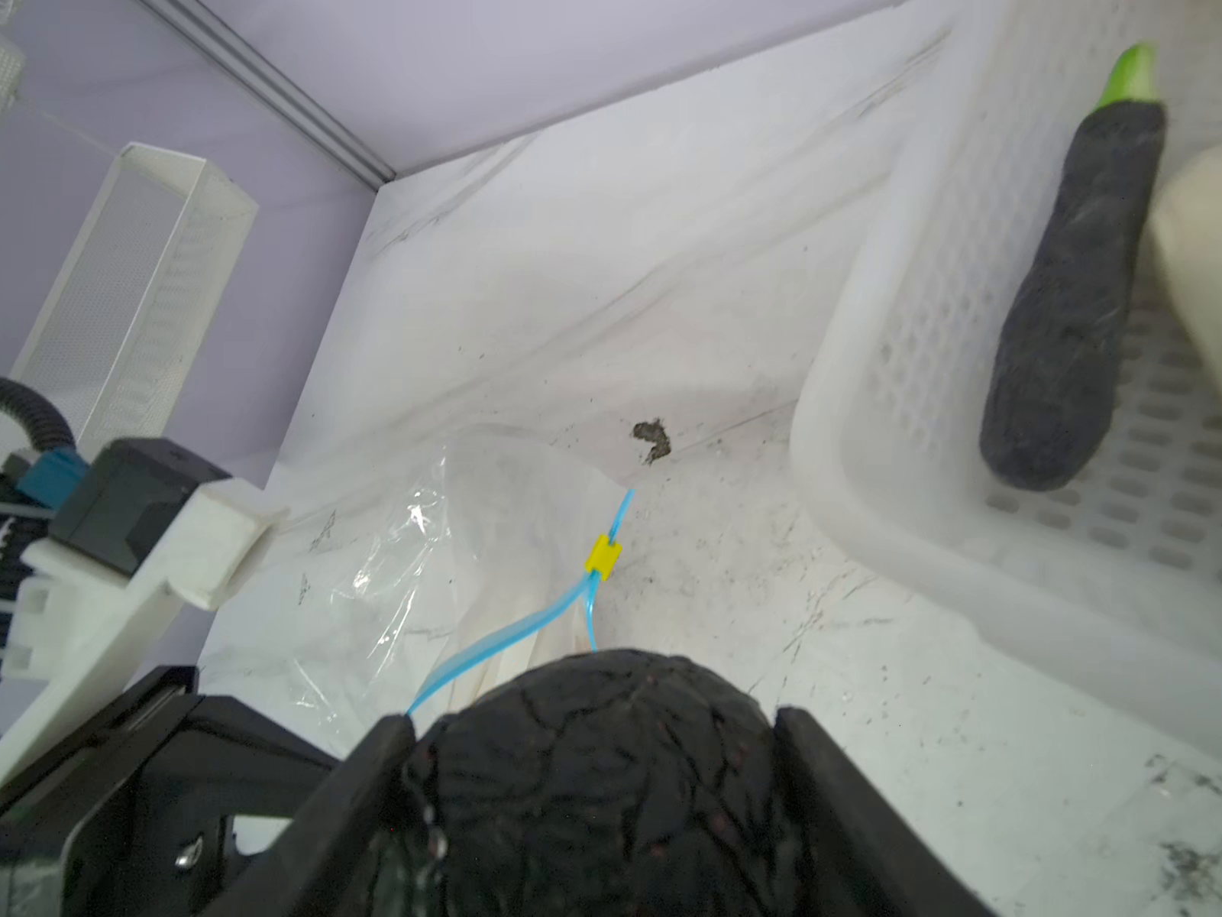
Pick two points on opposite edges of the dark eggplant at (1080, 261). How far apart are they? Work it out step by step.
True span ≈ 17.0 cm
Edges: (1032, 490), (1125, 51)
Apparent span = √((1125 - 1032)² + (490 - 51)²) = 449 px
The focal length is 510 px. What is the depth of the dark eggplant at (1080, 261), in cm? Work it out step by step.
Depth = focal length × true span / apparent span = 510 × 17.0 / 449 = 19.3 cm
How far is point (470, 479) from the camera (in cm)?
40.8
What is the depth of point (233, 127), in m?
0.60
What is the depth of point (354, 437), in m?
0.54
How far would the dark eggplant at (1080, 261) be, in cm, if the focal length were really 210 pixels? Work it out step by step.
Depth = focal length × true span / apparent span = 210 × 17.0 / 449 = 8.0 cm
